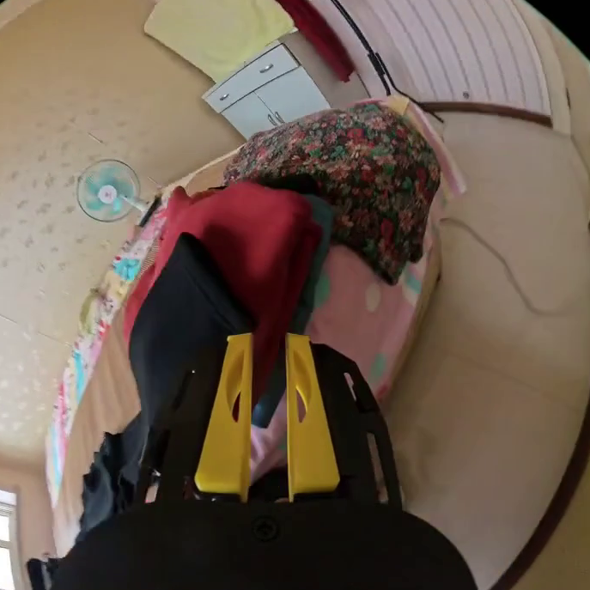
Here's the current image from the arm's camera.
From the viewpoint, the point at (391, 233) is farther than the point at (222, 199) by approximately fourteen centimetres.
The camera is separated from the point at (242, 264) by twenty-two centimetres.
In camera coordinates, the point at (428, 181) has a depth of forty-one centimetres.
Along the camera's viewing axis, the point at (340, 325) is thirty-six centimetres out.
